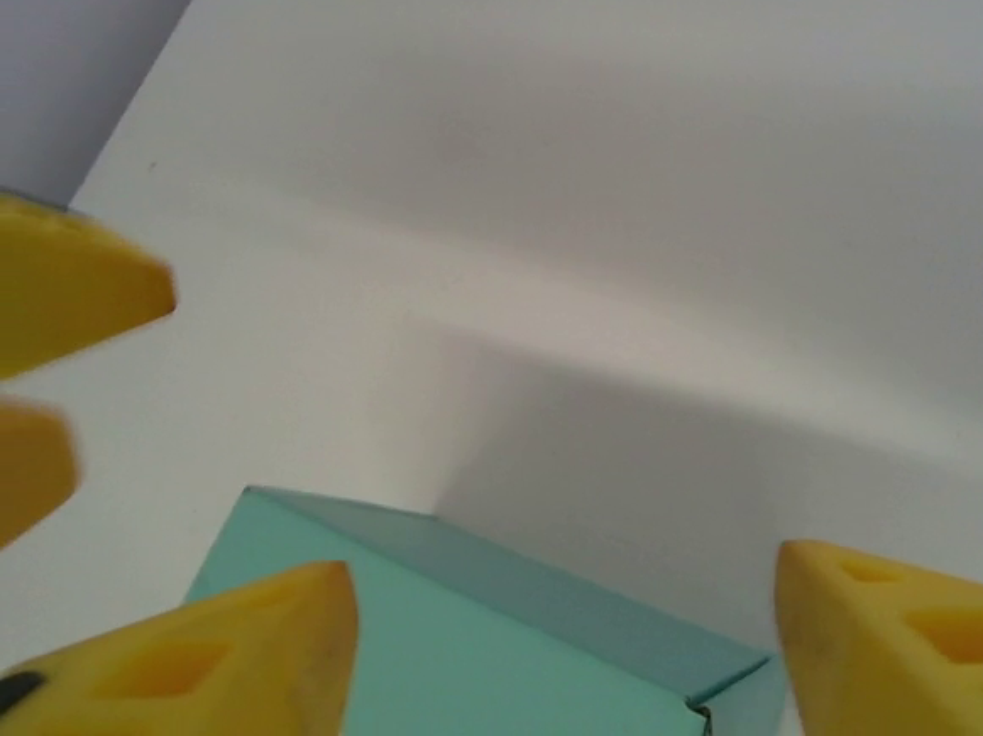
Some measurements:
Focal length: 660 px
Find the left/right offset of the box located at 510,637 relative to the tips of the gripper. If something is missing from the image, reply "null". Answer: left by 9 mm
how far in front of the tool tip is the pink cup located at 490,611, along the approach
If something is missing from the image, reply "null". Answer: null
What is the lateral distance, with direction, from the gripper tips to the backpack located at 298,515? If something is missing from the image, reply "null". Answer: null
